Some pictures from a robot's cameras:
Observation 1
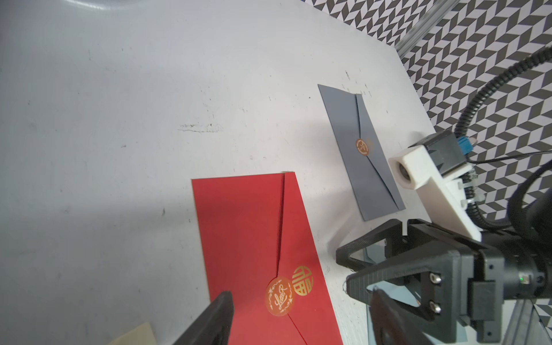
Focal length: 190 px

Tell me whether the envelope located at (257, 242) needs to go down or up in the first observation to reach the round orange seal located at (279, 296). down
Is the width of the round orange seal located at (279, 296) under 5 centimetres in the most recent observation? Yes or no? yes
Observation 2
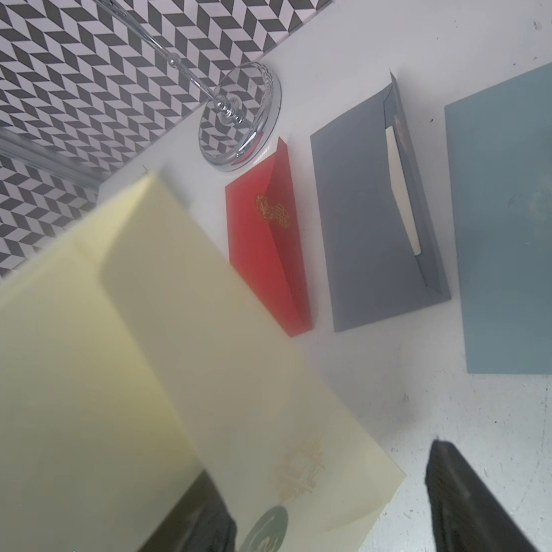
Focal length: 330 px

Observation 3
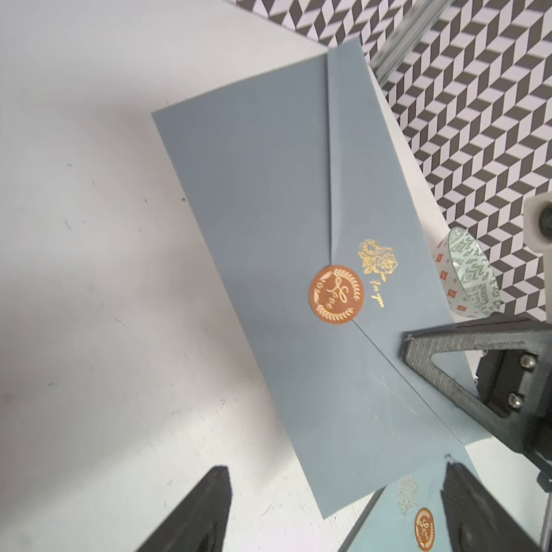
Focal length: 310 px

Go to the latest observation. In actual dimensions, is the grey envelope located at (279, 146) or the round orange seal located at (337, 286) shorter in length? the round orange seal
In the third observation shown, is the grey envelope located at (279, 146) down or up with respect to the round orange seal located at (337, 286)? up
